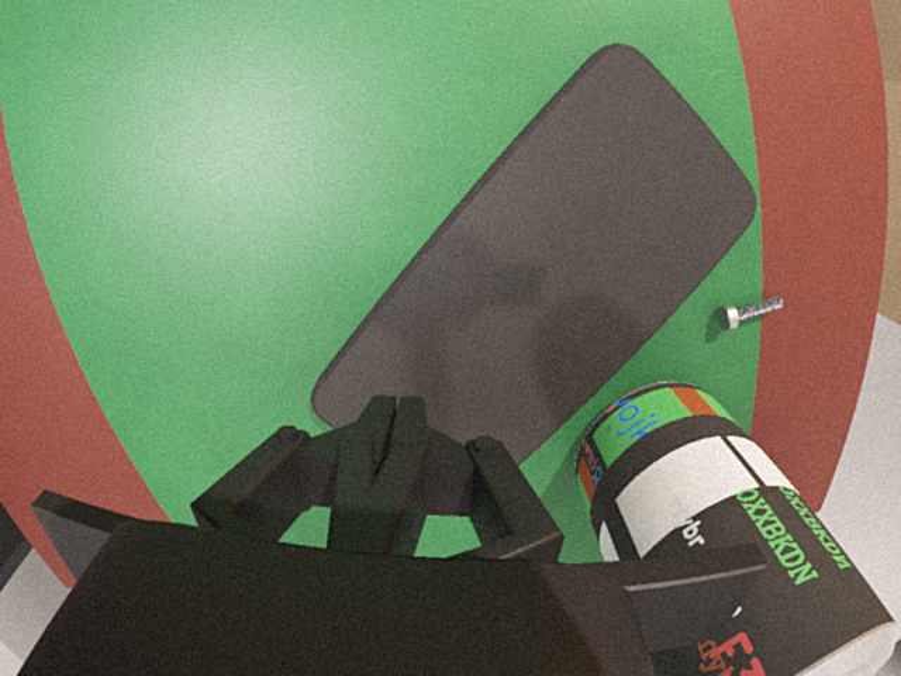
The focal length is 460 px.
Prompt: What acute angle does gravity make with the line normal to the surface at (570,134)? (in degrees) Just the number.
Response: 0

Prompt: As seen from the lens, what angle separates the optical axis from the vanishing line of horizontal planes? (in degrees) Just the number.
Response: 67

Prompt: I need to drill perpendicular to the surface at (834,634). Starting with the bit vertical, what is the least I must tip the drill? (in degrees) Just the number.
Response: 90

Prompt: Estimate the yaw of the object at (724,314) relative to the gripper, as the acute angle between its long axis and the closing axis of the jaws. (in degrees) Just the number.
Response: 16

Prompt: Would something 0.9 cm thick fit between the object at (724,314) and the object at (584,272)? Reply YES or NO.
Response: YES

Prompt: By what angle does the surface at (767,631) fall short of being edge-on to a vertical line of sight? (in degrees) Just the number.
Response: 0

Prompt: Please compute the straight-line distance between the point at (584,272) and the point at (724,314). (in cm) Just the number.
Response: 5.9

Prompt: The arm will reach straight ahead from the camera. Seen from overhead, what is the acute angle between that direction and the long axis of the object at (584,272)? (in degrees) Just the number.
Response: 42

